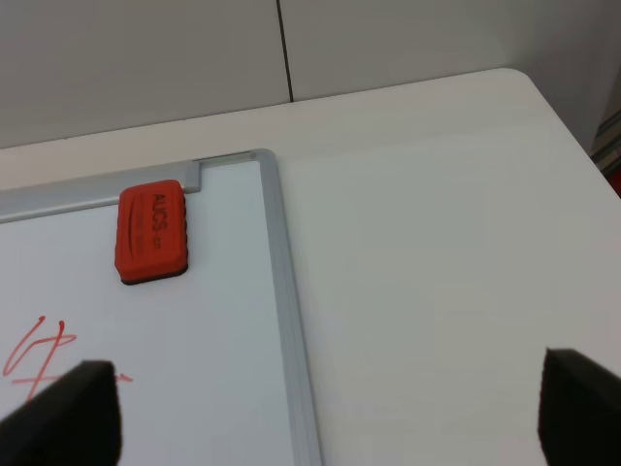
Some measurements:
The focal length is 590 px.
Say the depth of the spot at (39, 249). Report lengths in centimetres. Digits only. 52.9
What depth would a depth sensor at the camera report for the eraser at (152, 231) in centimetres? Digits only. 50.9
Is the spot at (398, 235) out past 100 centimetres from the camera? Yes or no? No.
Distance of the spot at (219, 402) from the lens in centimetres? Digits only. 41.2
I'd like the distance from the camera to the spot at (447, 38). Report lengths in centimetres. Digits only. 63.0
